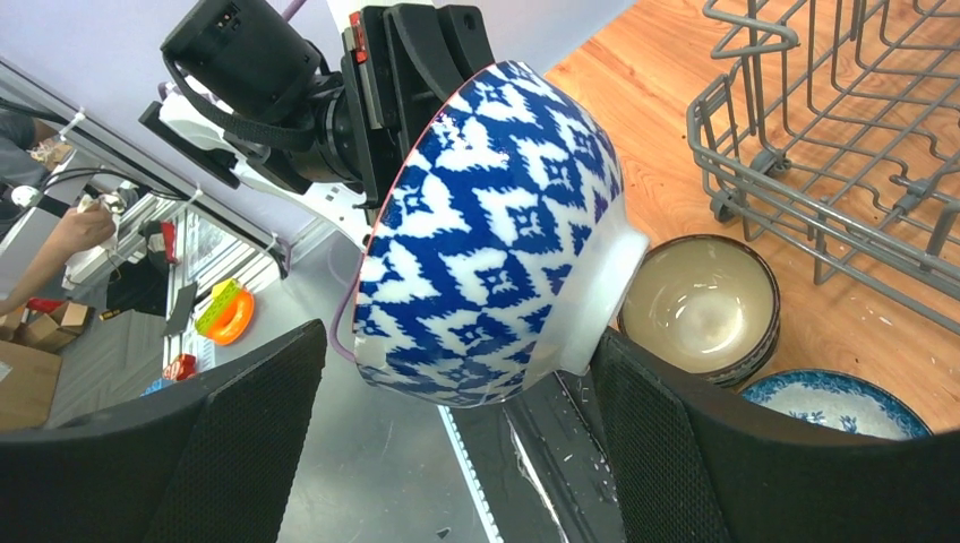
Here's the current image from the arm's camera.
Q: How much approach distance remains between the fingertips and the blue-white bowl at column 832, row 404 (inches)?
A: The blue-white bowl at column 832, row 404: 2.3 inches.
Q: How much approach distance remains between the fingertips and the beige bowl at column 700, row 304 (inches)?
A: The beige bowl at column 700, row 304: 6.1 inches.
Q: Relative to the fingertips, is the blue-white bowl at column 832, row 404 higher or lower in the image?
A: In the image, the blue-white bowl at column 832, row 404 appears lower than the fingertips.
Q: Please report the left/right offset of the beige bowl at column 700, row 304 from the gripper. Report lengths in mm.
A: From here, 190 millimetres right.
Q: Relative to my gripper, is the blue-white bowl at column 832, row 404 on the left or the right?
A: Right, I think.
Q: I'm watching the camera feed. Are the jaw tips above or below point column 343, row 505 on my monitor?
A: In the 2D image, the jaw tips are above point column 343, row 505.
